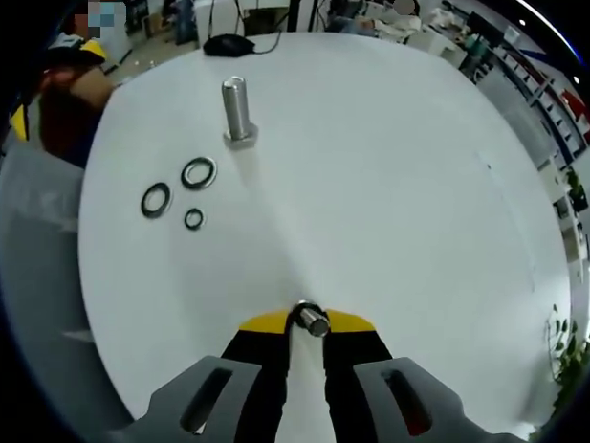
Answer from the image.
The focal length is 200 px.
- Give me the depth of the large bolt @ 236,108.
- About 14.1 cm from the camera.
- How distant is pixel 379,87 from pixel 454,119?
- Best guess: 17.0 cm.
- Does pixel 405,148 lie beyond 40 cm of the camera? Yes or no?
- No
- Is pixel 156,151 more in the foreground than pixel 454,119? Yes or no?
- Yes
- Pick the nearer of pixel 335,63 and pixel 376,187.
- It's pixel 376,187.
- Work out whether pixel 171,106 or pixel 379,87 is the more distant one.
- Pixel 379,87 is further.
- Let me check the distance from the large bolt @ 236,108 to pixel 335,63.
- Looks like 25.1 cm.
